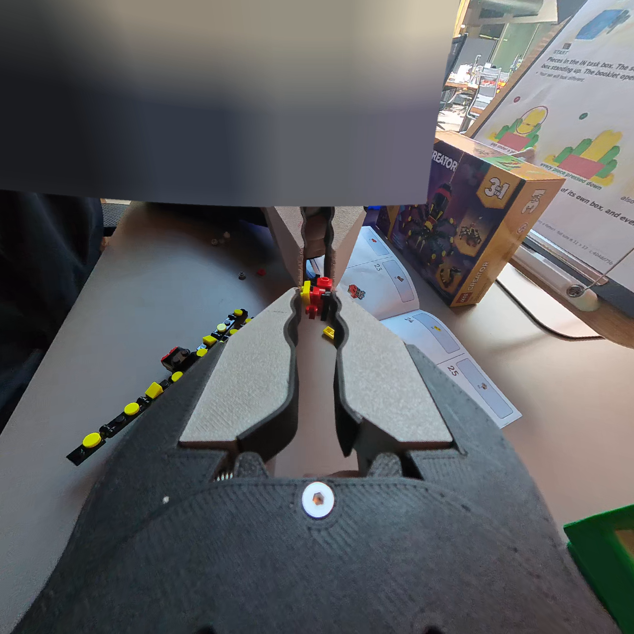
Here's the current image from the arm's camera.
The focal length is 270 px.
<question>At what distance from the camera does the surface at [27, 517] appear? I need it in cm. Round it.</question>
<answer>~14cm</answer>
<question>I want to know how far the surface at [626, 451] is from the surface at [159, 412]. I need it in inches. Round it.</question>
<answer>~13in</answer>
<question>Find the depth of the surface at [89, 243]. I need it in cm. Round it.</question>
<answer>~29cm</answer>
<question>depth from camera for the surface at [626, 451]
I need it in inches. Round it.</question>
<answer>~8in</answer>
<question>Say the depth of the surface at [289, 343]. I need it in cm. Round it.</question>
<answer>~10cm</answer>
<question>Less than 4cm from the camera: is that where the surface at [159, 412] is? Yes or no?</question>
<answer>no</answer>
